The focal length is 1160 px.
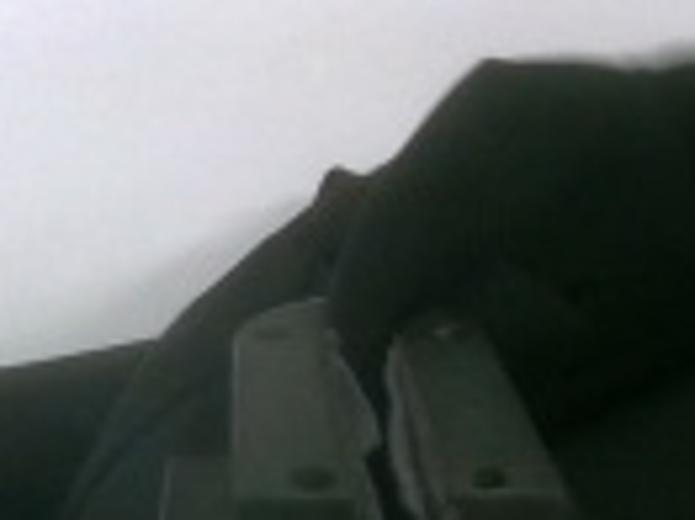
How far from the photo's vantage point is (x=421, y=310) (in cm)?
13.0

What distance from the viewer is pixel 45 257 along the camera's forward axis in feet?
0.791

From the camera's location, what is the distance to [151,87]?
0.985 ft

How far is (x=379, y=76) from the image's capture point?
0.345 meters

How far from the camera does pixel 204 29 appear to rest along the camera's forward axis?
0.331 m

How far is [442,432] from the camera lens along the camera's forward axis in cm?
8.9

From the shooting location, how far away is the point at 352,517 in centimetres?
8.2

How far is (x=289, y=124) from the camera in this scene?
12.22 inches

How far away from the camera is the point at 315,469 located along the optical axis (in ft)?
0.277
